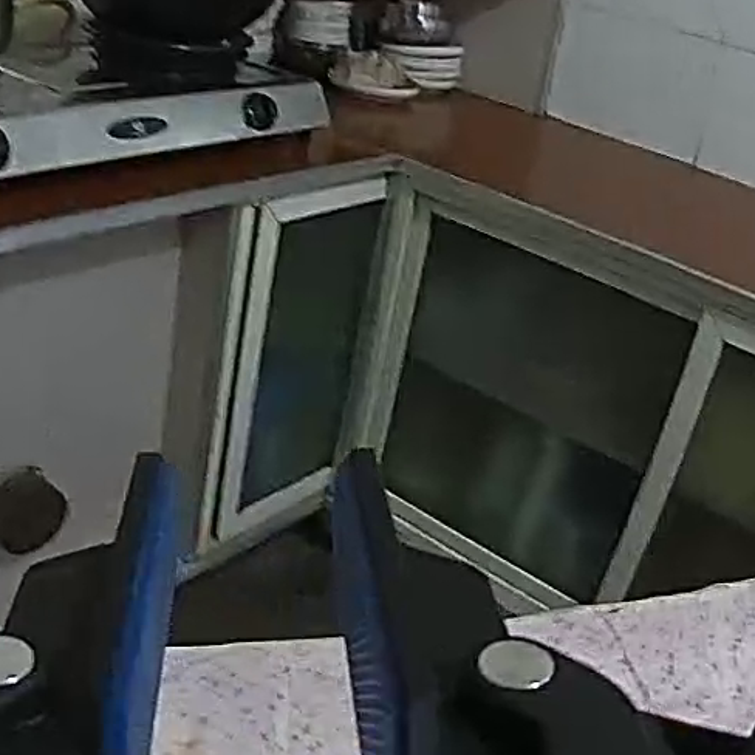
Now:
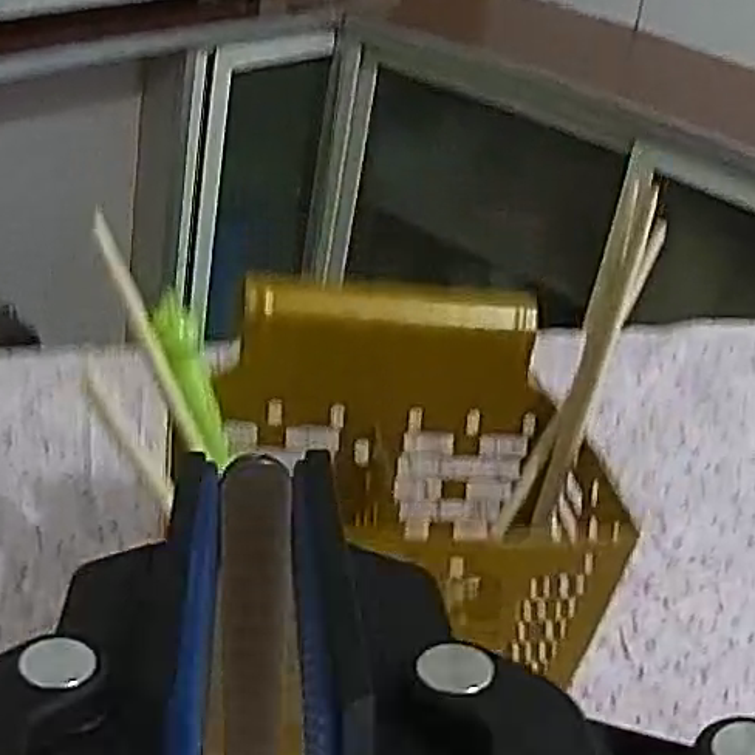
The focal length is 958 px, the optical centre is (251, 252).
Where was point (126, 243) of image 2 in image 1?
[162, 403]
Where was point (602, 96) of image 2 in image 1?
[667, 261]
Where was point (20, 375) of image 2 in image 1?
hidden
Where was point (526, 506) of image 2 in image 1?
out of view
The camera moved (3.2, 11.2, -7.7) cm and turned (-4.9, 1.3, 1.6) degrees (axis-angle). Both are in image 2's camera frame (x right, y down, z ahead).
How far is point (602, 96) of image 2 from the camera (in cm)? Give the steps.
Match in image 1: (667, 261)
Lens distortion: too large to triangulate
Depth: about 124.1 cm
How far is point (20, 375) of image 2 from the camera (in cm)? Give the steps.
Match in image 1: hidden, so can't triangulate
Depth: about 53.2 cm
